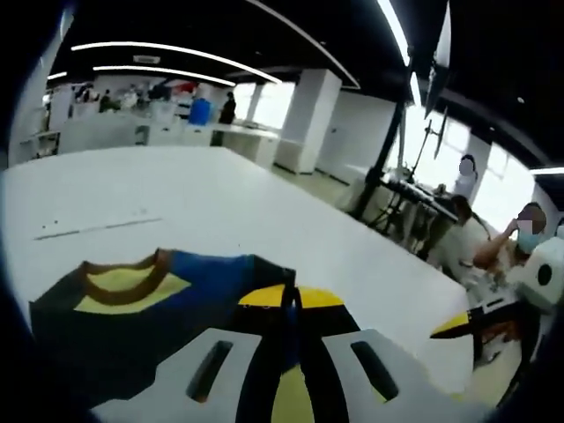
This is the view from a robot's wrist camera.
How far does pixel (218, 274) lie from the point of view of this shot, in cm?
20 cm
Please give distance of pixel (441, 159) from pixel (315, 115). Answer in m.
2.97 m
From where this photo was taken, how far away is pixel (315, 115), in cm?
363 cm
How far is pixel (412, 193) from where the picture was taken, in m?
0.48 m
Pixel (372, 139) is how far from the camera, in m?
3.77 m
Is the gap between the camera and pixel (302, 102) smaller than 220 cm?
no
